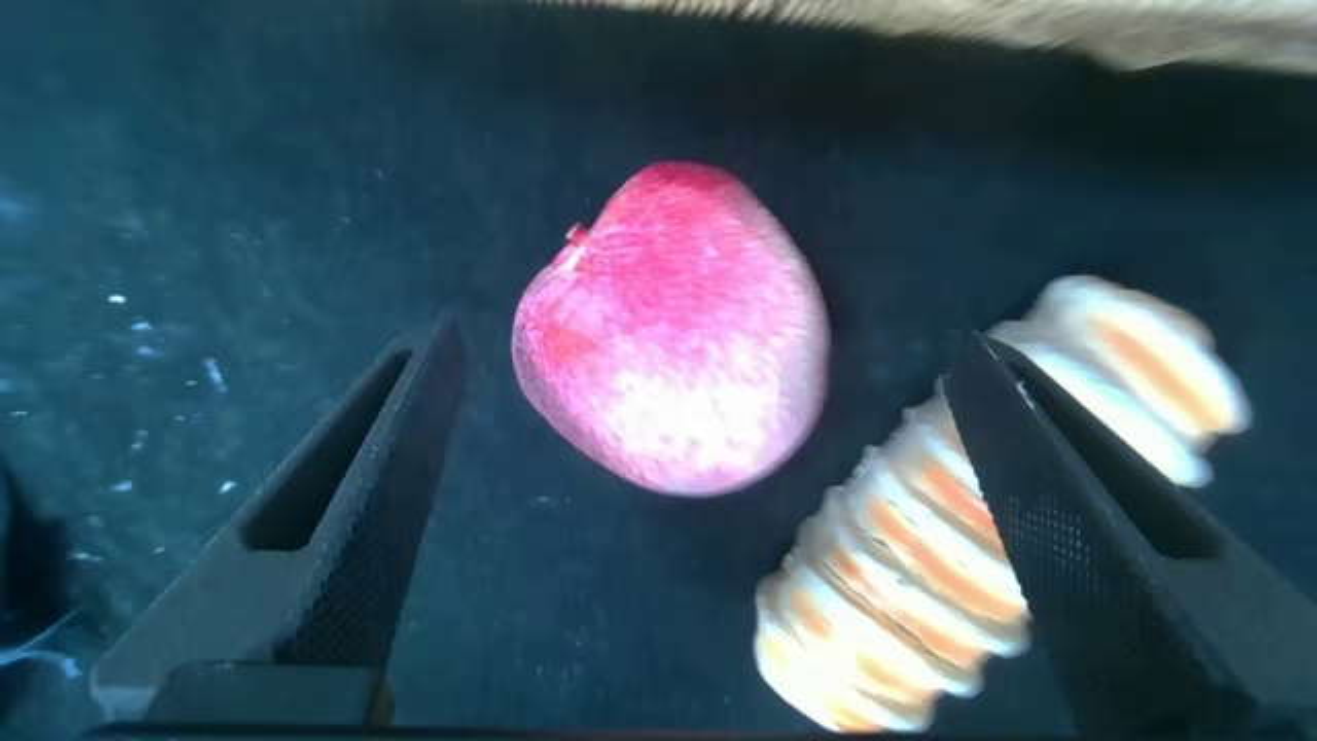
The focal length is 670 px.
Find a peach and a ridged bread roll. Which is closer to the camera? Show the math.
Peach: at (675, 328), depth ≈ 12.1 cm
Ridged bread roll: at (968, 556), depth ≈ 16.0 cm
Compare the depths: 12.1 < 16.0
Closer: peach
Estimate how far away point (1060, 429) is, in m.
0.098
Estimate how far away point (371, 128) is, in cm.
17.1
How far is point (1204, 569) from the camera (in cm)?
7.5
